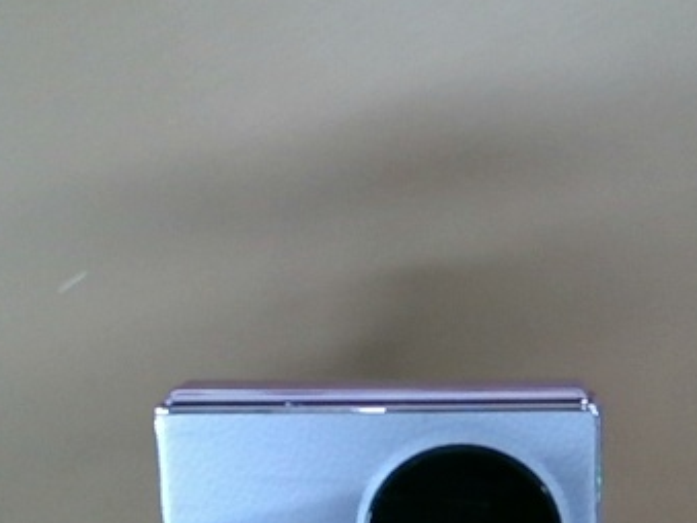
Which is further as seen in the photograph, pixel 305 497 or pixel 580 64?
pixel 580 64

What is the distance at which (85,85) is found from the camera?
289 mm

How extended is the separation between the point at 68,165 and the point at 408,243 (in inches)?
4.87

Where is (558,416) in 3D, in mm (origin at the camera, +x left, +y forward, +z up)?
(-36, 132, -27)

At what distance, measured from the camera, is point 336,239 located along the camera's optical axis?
29.2cm

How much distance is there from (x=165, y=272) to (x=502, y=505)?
0.649 ft

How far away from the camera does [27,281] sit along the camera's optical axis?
310mm

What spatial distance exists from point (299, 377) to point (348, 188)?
7.5 centimetres

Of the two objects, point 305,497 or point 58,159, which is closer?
point 305,497

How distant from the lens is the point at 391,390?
144 mm

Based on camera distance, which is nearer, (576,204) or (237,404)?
(237,404)

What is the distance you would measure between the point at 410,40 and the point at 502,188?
0.060 m

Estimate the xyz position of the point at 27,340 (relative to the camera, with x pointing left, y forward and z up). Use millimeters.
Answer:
(121, 316, -31)

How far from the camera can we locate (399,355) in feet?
0.984

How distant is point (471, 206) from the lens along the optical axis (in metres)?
0.283

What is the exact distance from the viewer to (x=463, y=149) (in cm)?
27.9

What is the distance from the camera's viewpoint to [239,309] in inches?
11.93

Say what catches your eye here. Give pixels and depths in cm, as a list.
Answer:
- phone (288, 519): 14.1 cm
